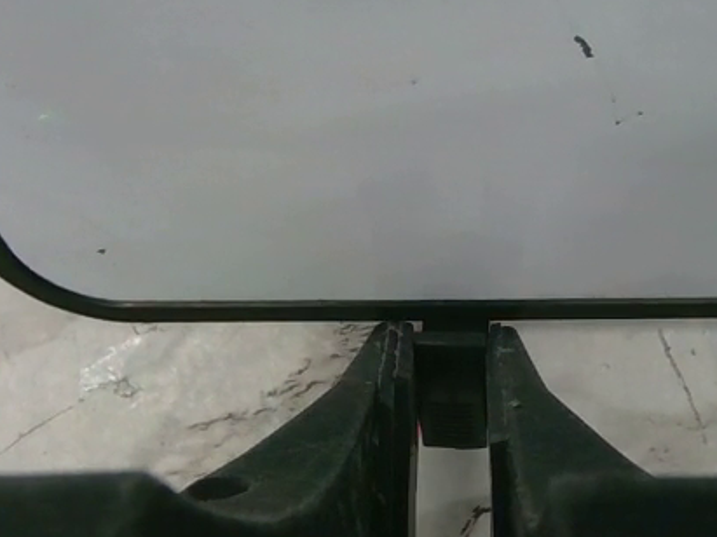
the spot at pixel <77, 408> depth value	17.6 cm
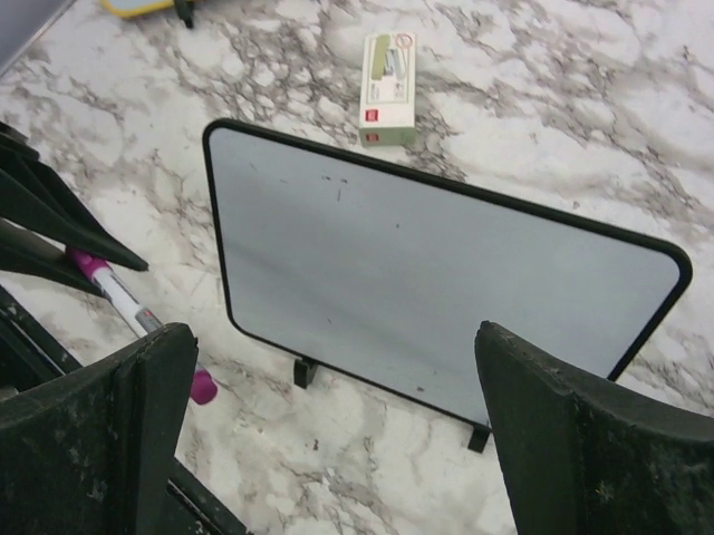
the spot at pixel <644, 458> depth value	6.5 cm
